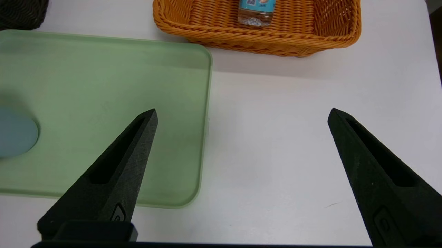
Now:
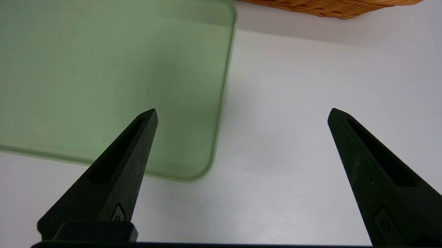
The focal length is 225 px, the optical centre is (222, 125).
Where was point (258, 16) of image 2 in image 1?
[230, 59]
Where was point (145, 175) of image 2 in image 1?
[138, 204]
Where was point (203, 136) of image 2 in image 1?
[189, 165]
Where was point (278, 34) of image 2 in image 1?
[248, 73]
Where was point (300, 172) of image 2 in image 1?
[277, 190]
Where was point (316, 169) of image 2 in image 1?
[291, 186]
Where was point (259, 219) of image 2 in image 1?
[245, 237]
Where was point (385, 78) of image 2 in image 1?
[340, 103]
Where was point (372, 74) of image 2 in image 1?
[329, 100]
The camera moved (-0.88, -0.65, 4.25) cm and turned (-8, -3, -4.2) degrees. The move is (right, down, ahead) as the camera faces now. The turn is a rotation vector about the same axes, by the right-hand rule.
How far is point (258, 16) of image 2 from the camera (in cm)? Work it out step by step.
Same point in image 1: (230, 59)
Lens distortion: small
Corrected for the turn = (230, 59) rotated by (8, 3, 4.2) degrees = (249, 24)
Shift in x = 249 - 258 = -9 px, too small to triangulate
Depth by eye ≈ 33.0 cm
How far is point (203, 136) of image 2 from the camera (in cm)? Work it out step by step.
Same point in image 1: (189, 165)
Lens distortion: small
Corrected for the turn = (189, 165) rotated by (8, 3, 4.2) degrees = (200, 131)
Shift in y = 131 - 136 = -5 px, too small to triangulate
Depth by eye ≈ 30.5 cm
